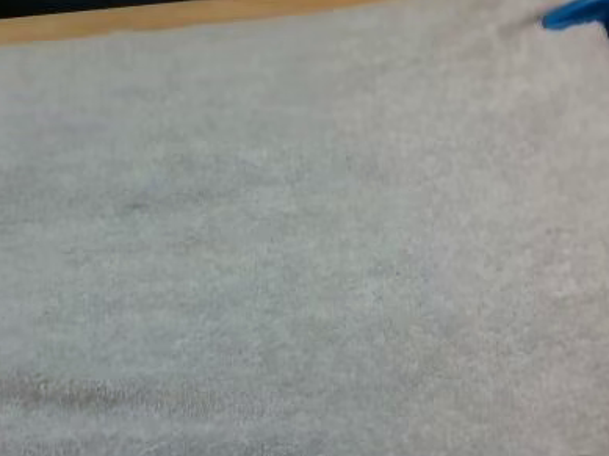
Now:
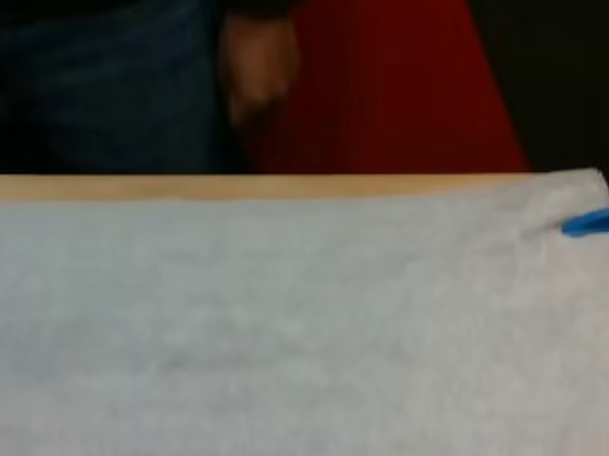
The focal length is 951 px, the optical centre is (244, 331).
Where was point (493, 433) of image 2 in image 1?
[478, 244]
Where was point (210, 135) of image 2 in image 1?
out of view
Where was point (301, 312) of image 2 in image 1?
[265, 138]
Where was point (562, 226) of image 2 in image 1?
[543, 19]
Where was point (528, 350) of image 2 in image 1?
[512, 154]
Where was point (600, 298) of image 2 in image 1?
[587, 91]
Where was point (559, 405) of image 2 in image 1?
[547, 208]
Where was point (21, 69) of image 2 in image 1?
out of view
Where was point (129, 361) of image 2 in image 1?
[83, 206]
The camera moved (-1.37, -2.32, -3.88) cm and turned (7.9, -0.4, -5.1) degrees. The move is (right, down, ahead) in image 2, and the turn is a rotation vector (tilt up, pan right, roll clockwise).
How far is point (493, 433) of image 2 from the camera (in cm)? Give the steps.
In image 1: (478, 244)
Lens distortion: small
Corrected for the turn = (478, 244) rotated by (-7.9, 0.4, 5.1) degrees = (486, 397)
Parallax in y = 397 - 433 = -36 px
Pixels from centre = 397 - 331 = 66 px
Depth = (focal length * move down - pixels from centre * move ahead) / parallax = (951 * (-2.32) - 66 * (-3.88)) / (-36) = (-2206.32 - (-256.08)) / (-36) = -1950.24 / (-36) = 54.2 cm
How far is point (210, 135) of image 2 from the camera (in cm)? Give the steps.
In image 1: out of view, so can't triangulate
Estimated depth ≈ 87.8 cm
